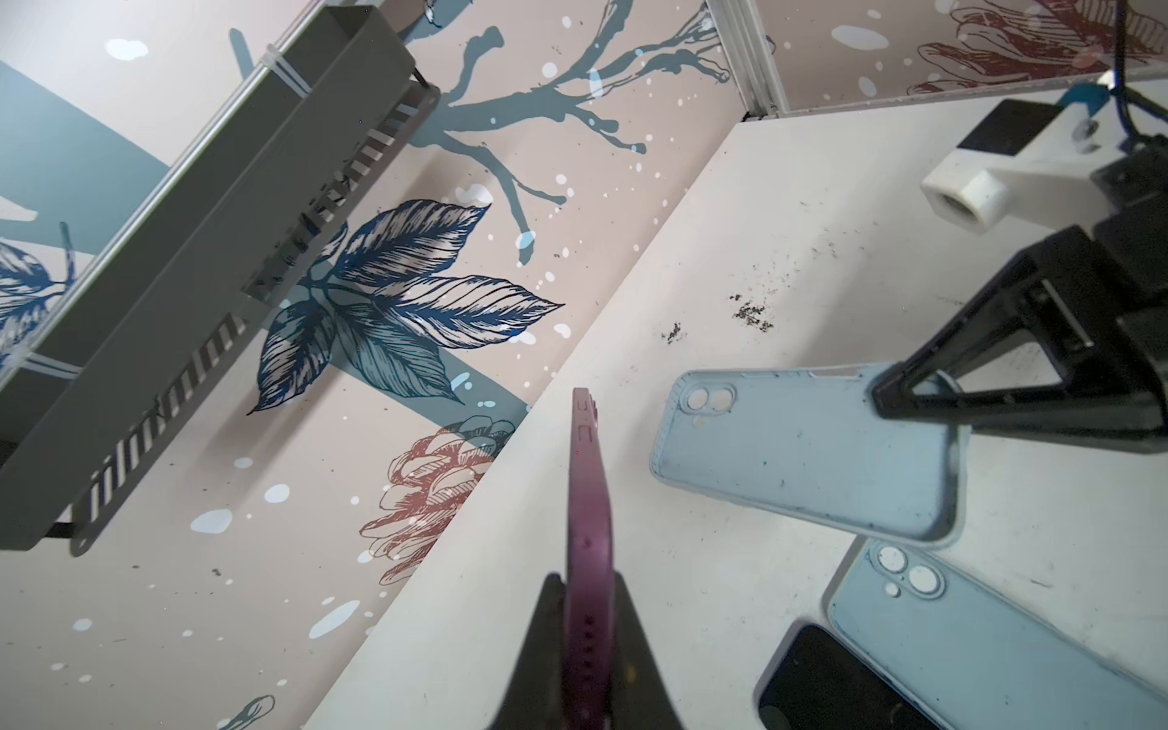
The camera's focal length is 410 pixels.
Across, is the grey phone case seen at (797, 452) bigger than 20 centimetres? Reply YES or NO. NO.
Report the depth value at the grey phone case seen at (797, 452). No need to be exact. Roughly 21 centimetres from the viewpoint.
Tell me the distance from the viewpoint to the pale blue phone case seen at (987, 670). No need to be exact. It's roughly 23 centimetres from the lens.
